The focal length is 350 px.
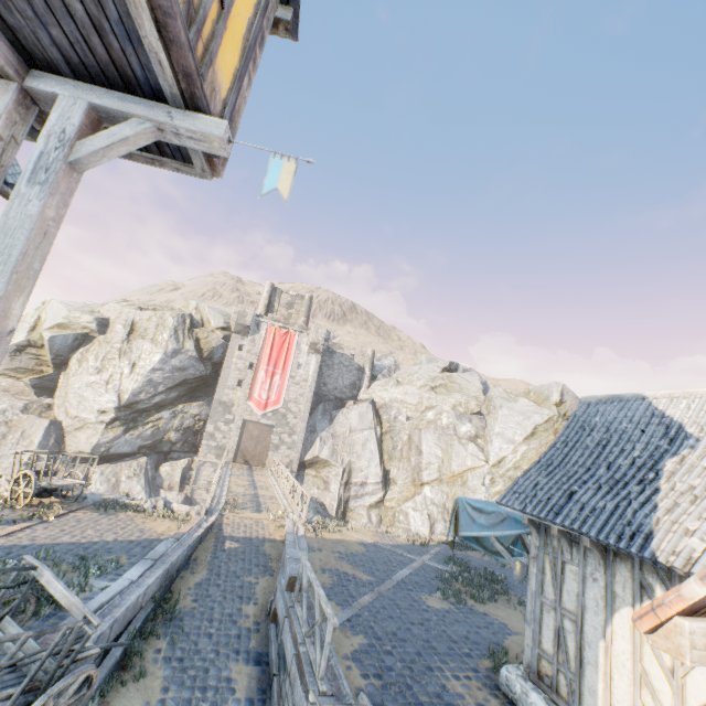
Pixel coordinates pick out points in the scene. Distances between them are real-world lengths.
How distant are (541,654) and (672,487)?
4029 mm

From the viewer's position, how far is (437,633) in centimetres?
874

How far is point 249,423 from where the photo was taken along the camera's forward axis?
33.6 metres

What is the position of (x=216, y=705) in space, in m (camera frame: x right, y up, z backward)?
(-2.78, -7.19, -7.20)

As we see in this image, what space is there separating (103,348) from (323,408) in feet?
71.5

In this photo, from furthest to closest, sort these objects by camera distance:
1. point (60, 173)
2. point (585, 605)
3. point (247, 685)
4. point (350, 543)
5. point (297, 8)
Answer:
1. point (350, 543)
2. point (247, 685)
3. point (585, 605)
4. point (297, 8)
5. point (60, 173)

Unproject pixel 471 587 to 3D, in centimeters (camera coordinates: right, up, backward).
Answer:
(414, -819, -1234)

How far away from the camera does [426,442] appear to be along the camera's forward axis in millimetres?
32188

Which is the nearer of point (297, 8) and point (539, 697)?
point (297, 8)

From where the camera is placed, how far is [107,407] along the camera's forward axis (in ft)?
97.1

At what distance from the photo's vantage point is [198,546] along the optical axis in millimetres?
12516

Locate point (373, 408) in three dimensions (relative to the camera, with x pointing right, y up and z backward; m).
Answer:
(2.19, -5.97, -37.84)

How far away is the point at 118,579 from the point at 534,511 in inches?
377

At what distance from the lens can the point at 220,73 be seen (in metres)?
3.65

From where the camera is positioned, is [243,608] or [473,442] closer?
[243,608]

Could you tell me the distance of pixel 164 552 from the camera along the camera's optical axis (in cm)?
1013

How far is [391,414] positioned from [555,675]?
3126 centimetres

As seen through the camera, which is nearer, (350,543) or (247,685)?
(247,685)

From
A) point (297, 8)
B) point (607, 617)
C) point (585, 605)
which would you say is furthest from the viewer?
point (585, 605)

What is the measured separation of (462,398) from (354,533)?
22.9 meters

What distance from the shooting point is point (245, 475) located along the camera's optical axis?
2628 cm

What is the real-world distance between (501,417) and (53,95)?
108 ft

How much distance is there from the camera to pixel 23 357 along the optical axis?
32.6 m
